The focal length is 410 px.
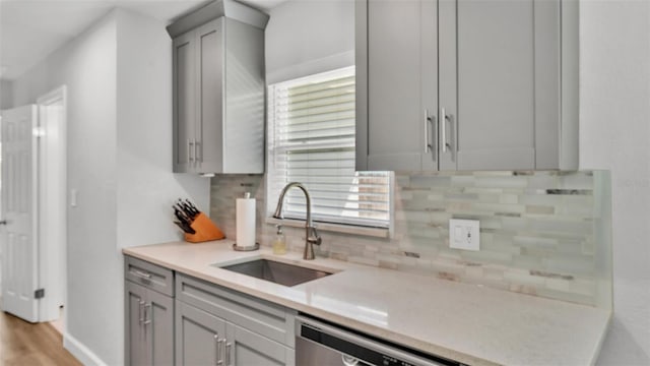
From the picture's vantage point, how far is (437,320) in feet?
4.21

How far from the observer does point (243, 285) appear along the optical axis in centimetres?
171

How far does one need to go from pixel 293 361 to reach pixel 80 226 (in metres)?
2.31

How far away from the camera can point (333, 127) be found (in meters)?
2.34

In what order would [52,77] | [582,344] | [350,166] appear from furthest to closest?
[52,77] > [350,166] > [582,344]

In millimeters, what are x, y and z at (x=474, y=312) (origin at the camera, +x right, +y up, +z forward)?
(499, -432, 1370)

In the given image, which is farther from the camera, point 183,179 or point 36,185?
point 36,185

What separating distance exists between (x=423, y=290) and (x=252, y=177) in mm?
1507

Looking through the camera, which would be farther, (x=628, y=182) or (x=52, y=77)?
(x=52, y=77)

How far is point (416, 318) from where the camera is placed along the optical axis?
51.3 inches

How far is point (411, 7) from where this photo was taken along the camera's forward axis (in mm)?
1541

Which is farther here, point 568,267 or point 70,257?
point 70,257

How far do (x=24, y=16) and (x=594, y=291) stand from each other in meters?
3.55

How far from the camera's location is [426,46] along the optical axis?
59.0 inches

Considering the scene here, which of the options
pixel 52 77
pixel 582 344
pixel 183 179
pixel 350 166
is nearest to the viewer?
pixel 582 344

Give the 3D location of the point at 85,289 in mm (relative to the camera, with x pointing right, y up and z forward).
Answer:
(-1728, -767, 2969)

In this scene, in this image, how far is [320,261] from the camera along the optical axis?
2.18m

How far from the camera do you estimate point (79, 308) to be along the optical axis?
307cm

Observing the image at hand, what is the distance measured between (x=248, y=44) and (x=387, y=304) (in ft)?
6.10

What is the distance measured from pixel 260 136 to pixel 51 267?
2.71 m

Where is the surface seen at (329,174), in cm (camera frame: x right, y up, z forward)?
(3, 5, 238)

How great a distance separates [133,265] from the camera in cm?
252

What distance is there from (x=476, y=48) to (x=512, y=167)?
0.42m
